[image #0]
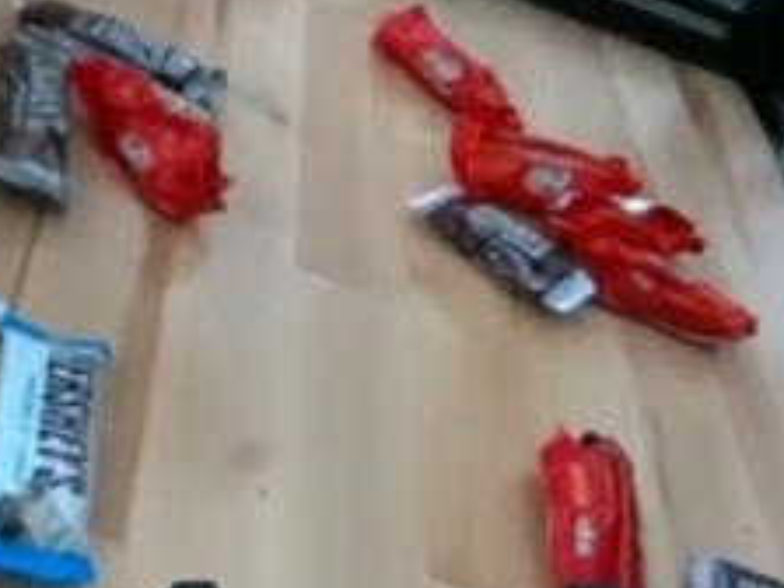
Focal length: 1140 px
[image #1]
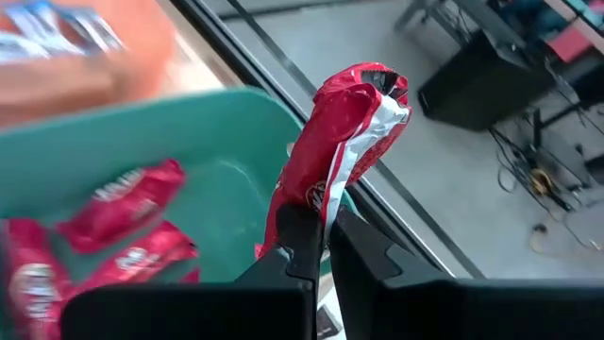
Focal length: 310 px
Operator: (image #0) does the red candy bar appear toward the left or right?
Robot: left
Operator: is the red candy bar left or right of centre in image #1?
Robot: left
